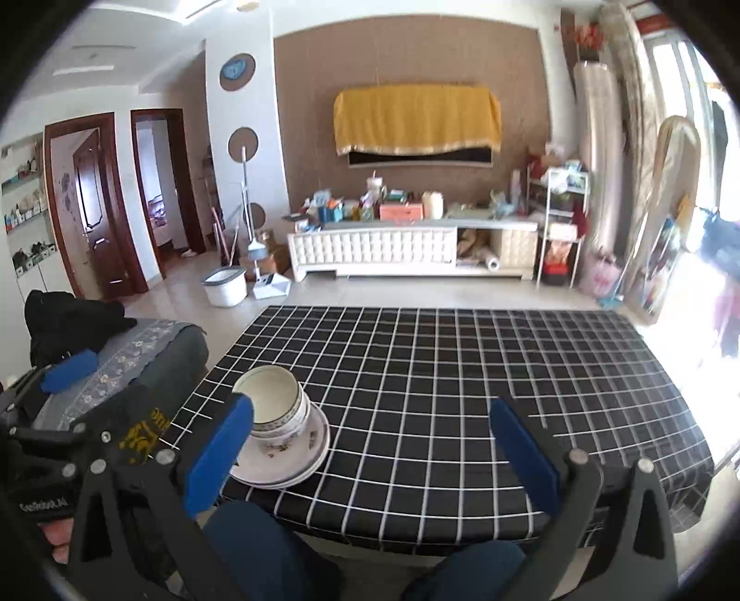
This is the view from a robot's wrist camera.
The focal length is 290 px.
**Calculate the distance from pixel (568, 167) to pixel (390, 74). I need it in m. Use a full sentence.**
The distance from pixel (568, 167) to pixel (390, 74) is 1.368 m.

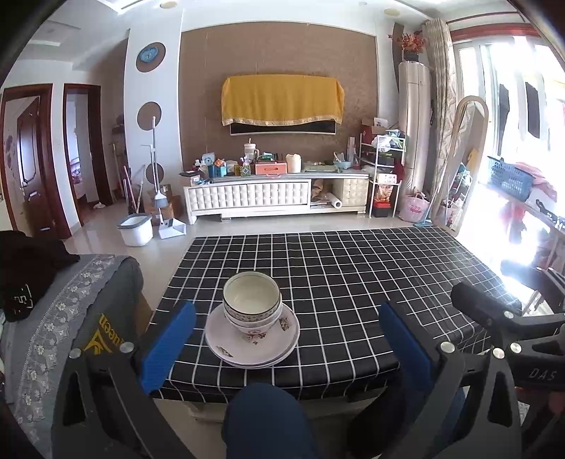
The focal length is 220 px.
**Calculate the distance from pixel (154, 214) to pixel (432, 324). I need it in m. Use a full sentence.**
The distance from pixel (154, 214) to pixel (432, 324) is 2.101 m.

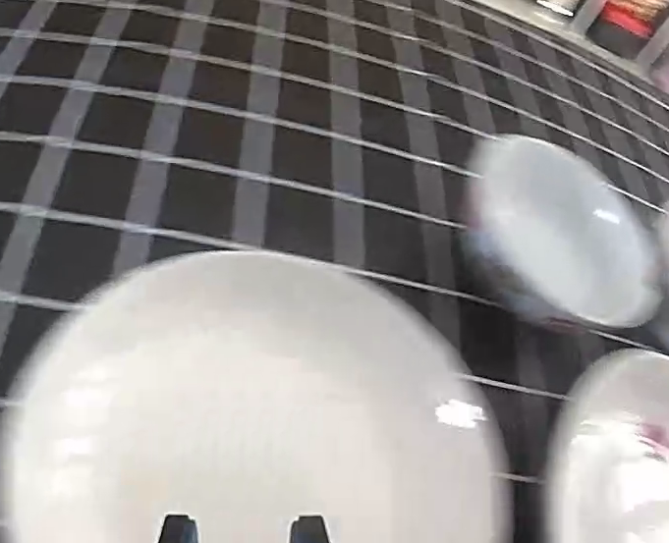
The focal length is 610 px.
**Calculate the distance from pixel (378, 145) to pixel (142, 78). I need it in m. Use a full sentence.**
The distance from pixel (378, 145) to pixel (142, 78) is 0.142 m.

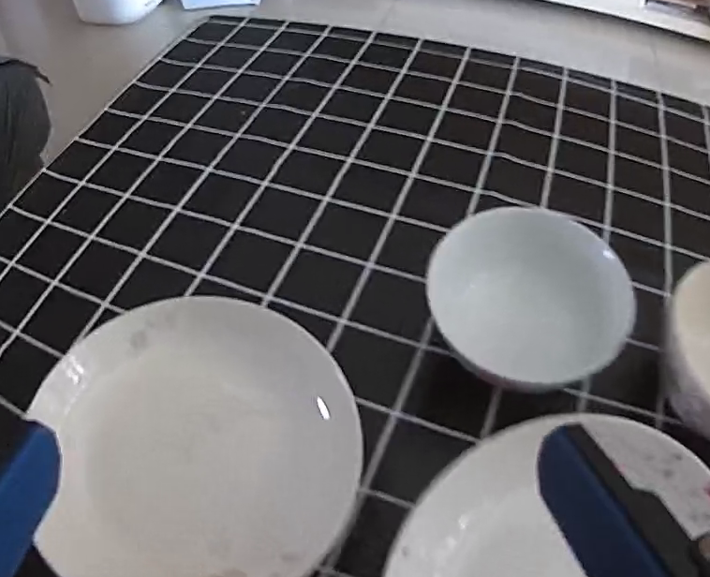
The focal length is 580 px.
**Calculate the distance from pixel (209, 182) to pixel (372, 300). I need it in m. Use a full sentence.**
The distance from pixel (209, 182) to pixel (372, 300) is 0.166 m.

